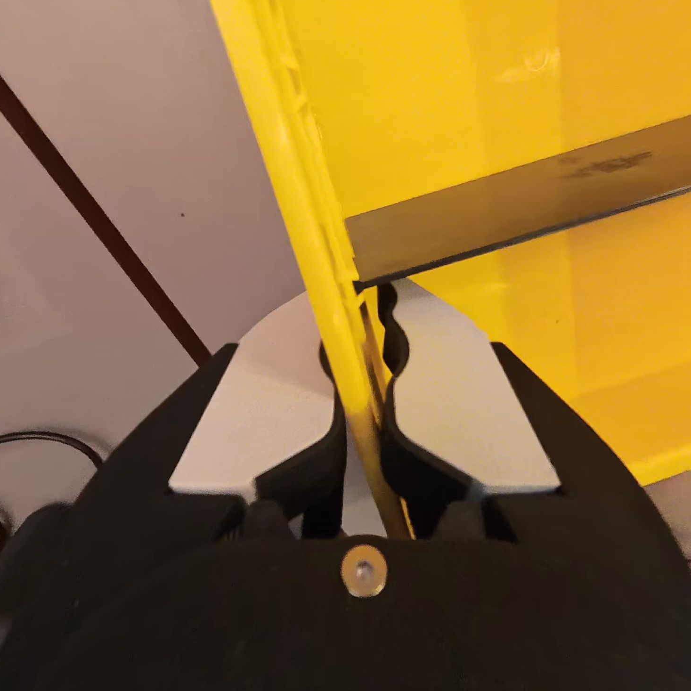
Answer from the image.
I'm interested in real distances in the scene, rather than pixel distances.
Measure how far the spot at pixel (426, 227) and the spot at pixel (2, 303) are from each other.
18.4 centimetres
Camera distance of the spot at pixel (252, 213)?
15.6 centimetres
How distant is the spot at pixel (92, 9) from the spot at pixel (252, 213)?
8.1 centimetres
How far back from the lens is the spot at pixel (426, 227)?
11.7 centimetres
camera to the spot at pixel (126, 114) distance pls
13.5 centimetres
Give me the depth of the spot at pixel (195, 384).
8.5 centimetres
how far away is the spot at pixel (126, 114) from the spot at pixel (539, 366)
21.2 centimetres
